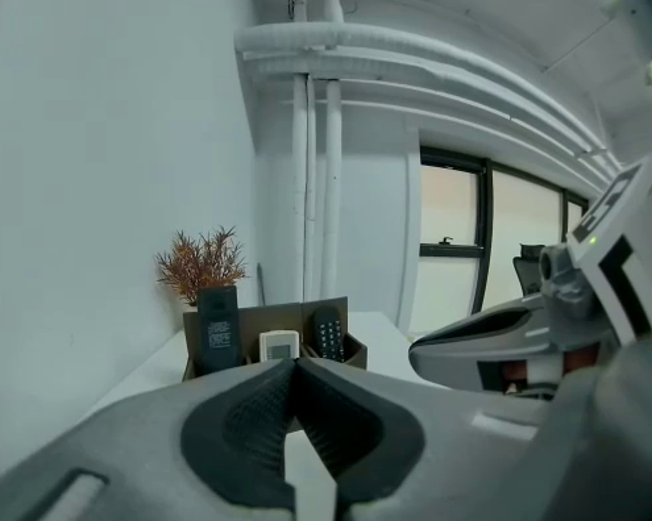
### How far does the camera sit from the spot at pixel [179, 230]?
46.1 centimetres.

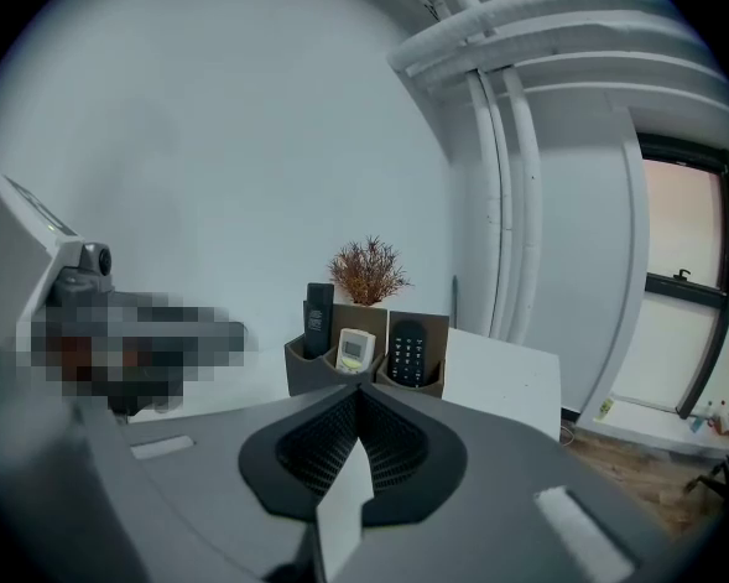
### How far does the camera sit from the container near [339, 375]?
24.3 centimetres.

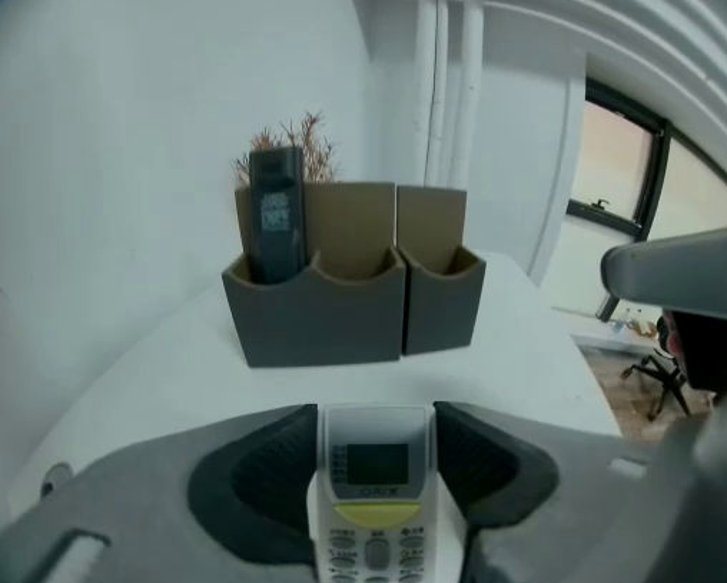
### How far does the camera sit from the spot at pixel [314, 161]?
38.7 centimetres.

